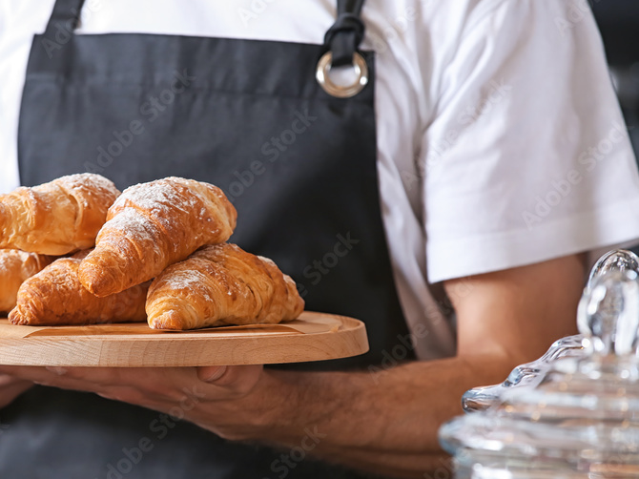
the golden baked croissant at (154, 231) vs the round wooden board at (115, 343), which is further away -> the golden baked croissant
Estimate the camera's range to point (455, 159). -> 1.21 m
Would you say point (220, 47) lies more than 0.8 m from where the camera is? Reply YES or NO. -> YES
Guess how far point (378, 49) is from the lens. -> 1.24 m
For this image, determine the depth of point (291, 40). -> 1.25 m
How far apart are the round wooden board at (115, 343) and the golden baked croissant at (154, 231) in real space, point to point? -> 0.16 m
